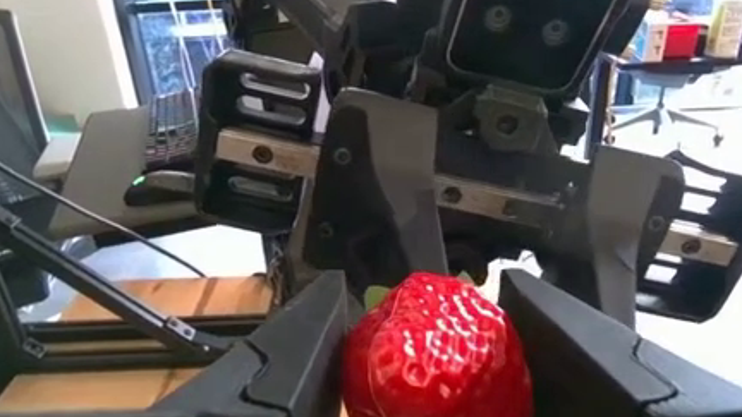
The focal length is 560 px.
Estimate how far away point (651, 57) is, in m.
2.05
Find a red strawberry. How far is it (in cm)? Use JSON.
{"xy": [433, 381], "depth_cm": 7.9}
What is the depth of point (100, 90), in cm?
339.2
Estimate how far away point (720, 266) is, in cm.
18.6
